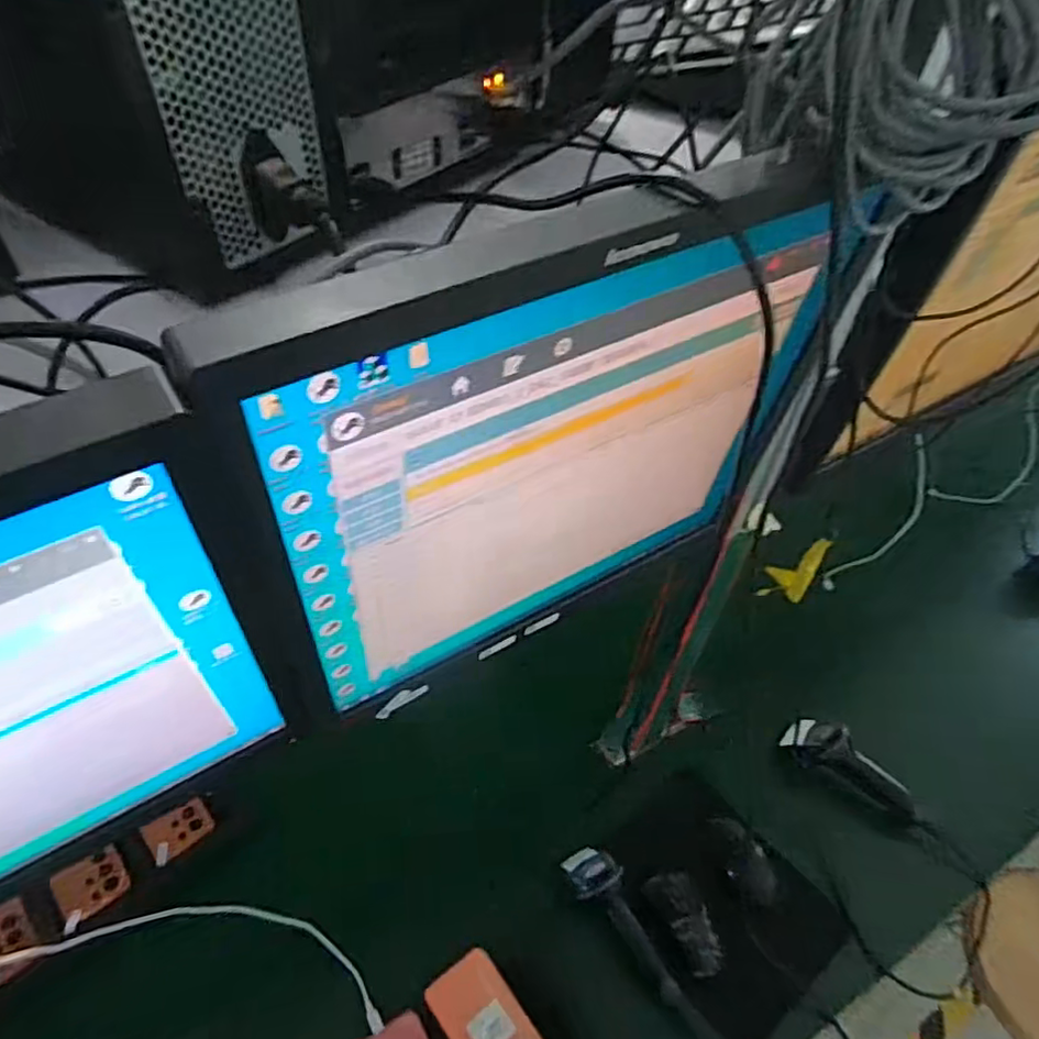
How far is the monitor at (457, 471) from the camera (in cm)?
38.7
